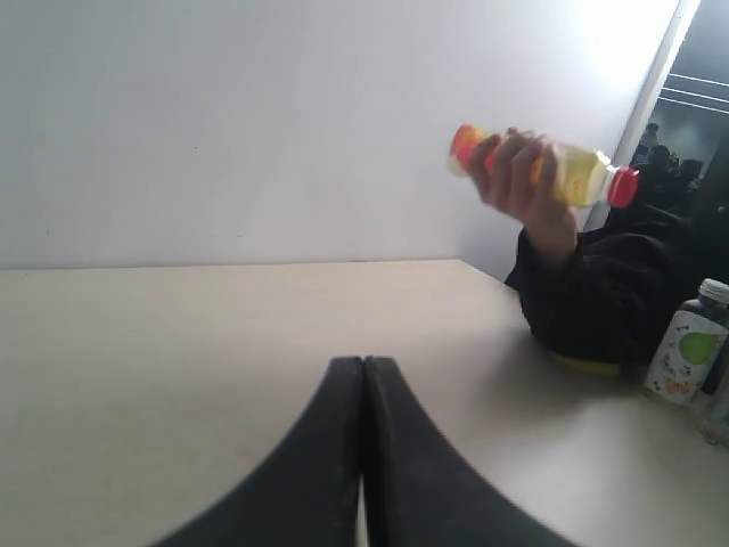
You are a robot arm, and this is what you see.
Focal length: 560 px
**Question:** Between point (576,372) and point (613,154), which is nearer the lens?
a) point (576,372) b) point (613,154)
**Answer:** a) point (576,372)

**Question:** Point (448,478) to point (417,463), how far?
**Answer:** 0.005 m

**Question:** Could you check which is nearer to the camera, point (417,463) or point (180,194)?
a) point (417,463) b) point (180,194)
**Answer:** a) point (417,463)

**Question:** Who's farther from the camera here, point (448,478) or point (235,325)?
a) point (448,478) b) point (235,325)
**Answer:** b) point (235,325)

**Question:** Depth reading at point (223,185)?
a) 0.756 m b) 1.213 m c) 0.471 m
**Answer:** a) 0.756 m

